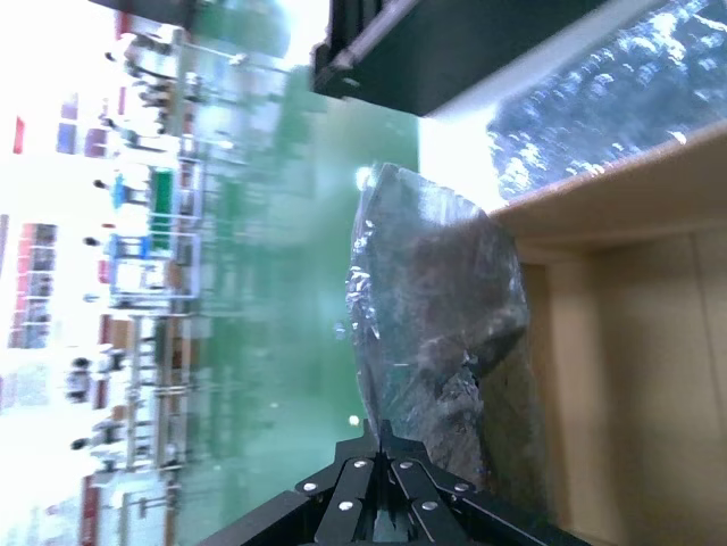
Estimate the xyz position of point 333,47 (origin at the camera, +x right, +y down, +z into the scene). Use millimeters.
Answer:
(-31, -257, 511)

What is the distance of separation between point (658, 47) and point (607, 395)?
27.0 centimetres

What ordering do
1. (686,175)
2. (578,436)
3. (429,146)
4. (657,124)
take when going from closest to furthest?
(686,175) < (657,124) < (578,436) < (429,146)

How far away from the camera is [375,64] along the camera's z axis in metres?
0.464

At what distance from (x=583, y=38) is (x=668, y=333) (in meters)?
0.263

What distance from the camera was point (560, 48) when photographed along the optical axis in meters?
0.412

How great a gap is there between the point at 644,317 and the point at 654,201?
12.6 centimetres

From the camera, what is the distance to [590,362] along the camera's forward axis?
0.369m

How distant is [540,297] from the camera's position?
410 mm

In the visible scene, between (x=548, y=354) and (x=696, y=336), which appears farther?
(x=548, y=354)

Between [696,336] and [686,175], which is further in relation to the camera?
[696,336]

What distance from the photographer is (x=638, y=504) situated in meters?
0.327

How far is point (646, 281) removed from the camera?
0.334 metres

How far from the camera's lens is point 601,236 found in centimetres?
31.6

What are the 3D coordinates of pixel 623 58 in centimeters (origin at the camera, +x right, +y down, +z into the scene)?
(21.0, -17.0, 35.3)

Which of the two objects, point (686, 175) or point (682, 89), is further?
point (682, 89)

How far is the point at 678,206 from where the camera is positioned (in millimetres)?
253

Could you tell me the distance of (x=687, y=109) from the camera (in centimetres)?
31.1

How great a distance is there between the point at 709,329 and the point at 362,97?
0.416 metres

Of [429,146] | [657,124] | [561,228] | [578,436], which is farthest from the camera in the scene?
[429,146]

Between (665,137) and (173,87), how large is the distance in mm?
4507

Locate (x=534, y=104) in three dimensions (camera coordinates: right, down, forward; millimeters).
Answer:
(166, -159, 424)

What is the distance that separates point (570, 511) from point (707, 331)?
18.9 cm
